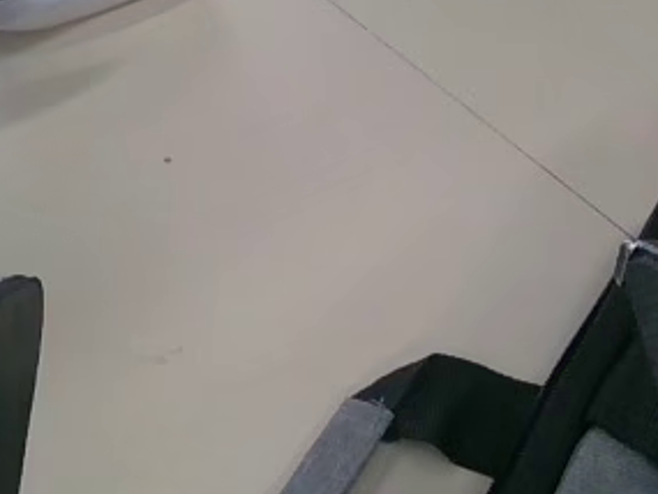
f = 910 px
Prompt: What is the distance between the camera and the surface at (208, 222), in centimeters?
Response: 34.1

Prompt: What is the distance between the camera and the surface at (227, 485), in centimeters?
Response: 27.8

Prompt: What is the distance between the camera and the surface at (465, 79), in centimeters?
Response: 40.6

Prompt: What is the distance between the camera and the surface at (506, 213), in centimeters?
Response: 35.8

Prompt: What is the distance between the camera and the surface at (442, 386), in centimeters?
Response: 30.0

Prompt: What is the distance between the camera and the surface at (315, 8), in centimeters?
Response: 43.0

